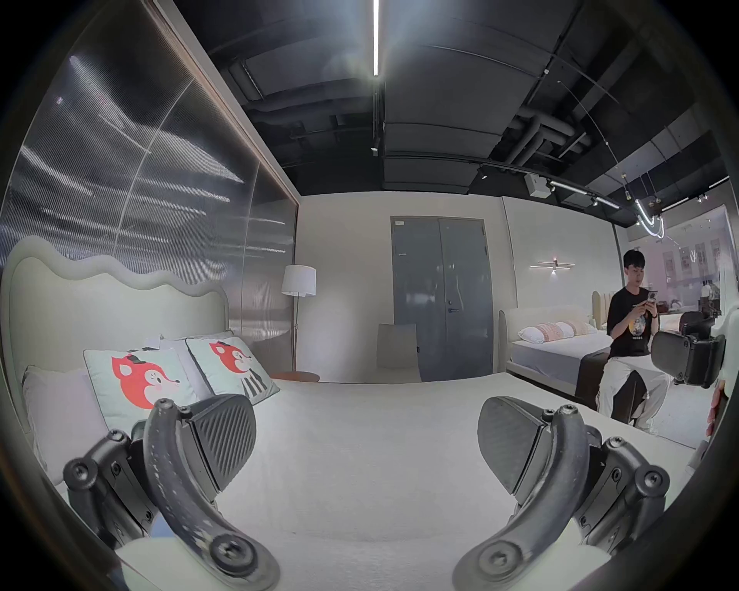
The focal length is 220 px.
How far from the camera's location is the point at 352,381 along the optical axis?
2.804 m

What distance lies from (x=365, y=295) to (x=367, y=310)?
7.99 inches

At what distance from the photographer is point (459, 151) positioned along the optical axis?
82.70 inches

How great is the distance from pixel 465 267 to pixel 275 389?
2.804 m

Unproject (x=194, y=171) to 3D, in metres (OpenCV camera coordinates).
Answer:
(-1.197, -0.843, 1.017)

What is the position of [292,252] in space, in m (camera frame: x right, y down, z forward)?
(-1.091, -0.607, 2.940)

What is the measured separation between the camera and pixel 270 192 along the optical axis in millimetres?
2219

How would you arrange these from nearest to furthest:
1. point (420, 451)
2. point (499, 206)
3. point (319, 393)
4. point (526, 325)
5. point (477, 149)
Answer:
1. point (420, 451)
2. point (319, 393)
3. point (477, 149)
4. point (526, 325)
5. point (499, 206)

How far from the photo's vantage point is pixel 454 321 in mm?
2867

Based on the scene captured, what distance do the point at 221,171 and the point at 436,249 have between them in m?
2.721

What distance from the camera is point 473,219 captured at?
298.3 centimetres

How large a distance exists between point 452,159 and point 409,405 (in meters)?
2.688

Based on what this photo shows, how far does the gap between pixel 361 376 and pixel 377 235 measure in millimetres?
1952

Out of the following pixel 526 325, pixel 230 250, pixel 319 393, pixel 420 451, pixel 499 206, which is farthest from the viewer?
pixel 499 206

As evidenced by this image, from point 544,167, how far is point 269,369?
5.603 meters

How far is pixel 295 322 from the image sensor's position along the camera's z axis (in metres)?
2.904

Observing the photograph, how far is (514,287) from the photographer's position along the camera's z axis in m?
2.858

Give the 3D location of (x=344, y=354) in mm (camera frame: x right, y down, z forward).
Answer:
(-341, 803, 2845)

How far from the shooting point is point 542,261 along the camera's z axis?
2850 mm

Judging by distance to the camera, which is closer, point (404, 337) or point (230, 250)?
point (230, 250)

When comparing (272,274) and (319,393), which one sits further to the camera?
(272,274)

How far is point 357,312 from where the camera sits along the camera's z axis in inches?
114.45

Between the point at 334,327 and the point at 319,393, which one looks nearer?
the point at 319,393
